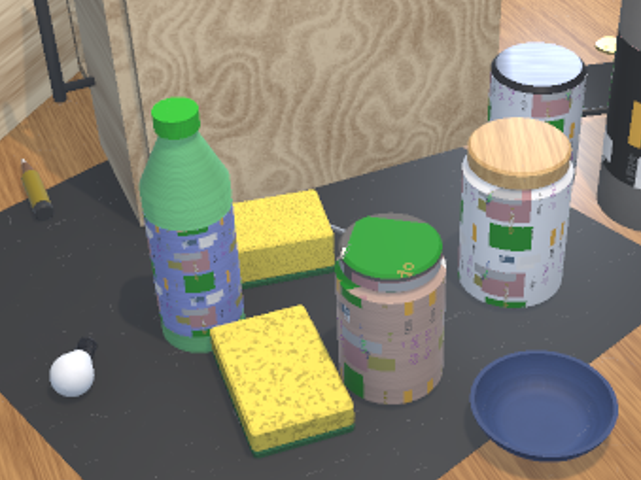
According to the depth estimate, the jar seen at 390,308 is 75 centimetres from the camera.
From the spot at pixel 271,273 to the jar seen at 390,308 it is 18 centimetres.
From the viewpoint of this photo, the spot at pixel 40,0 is 93 centimetres away.
